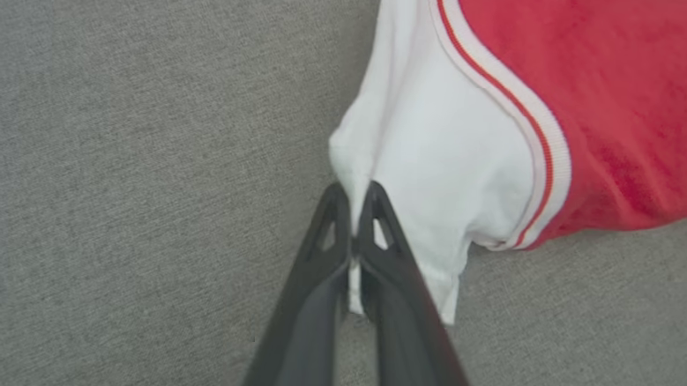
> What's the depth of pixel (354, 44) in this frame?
19.8 cm
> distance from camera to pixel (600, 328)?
18.9 cm
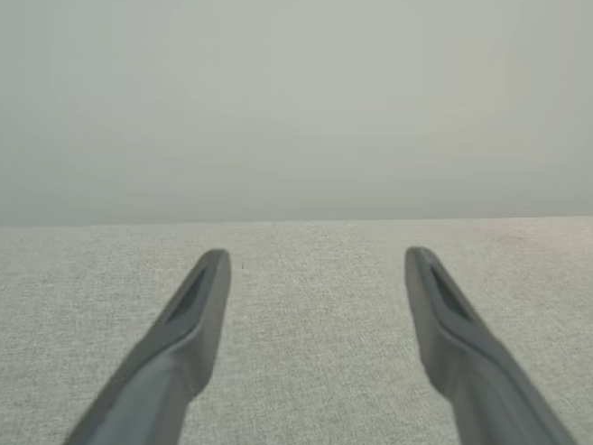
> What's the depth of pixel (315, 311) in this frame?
27.5 cm
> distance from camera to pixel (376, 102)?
54.6 cm
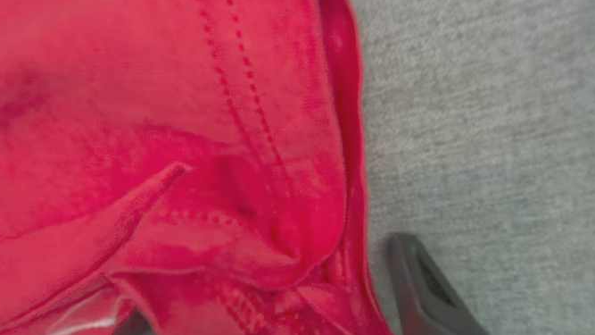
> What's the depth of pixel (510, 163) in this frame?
8.5 cm
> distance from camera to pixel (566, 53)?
8.1 cm
